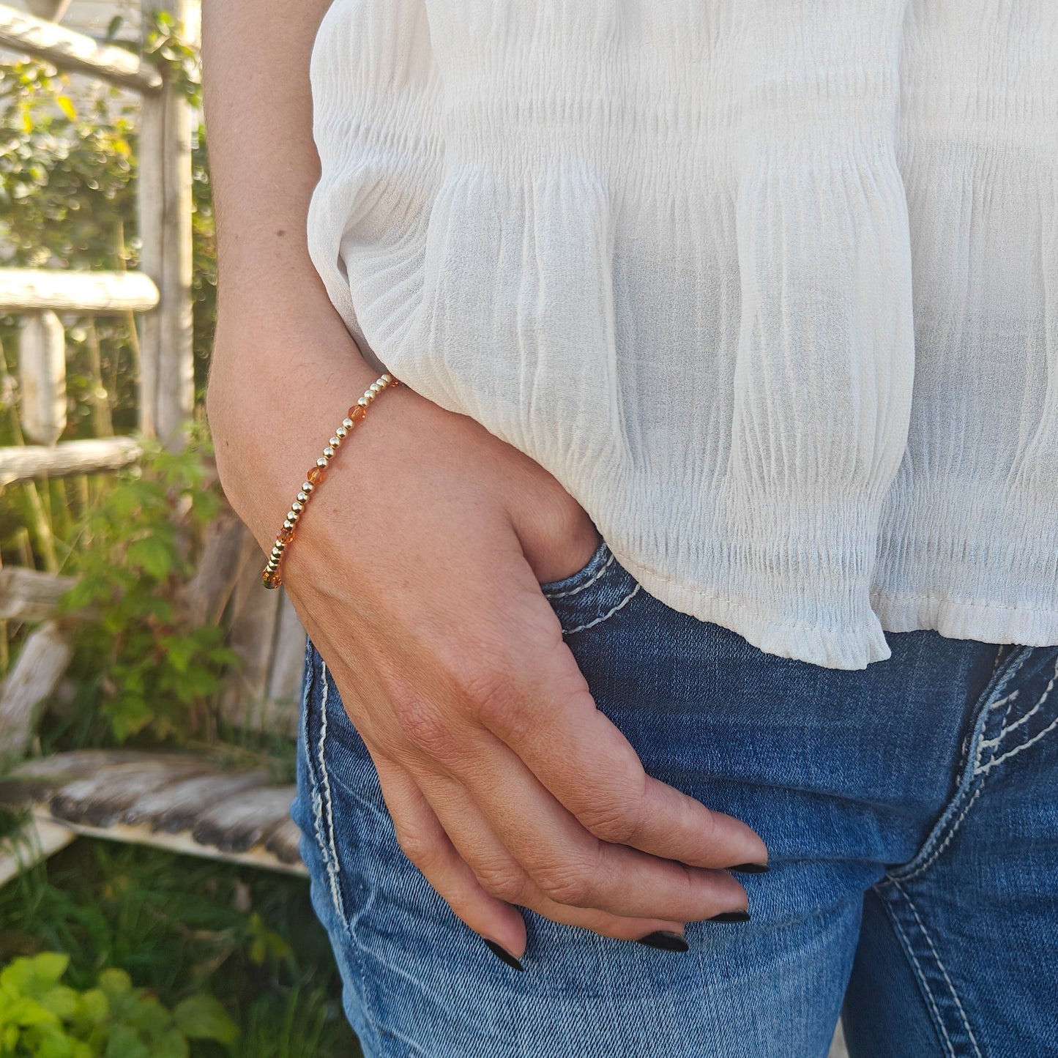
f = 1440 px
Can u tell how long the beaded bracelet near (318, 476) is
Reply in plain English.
Maybe 60 mm.

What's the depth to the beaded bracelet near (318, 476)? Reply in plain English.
Approximately 361 mm.

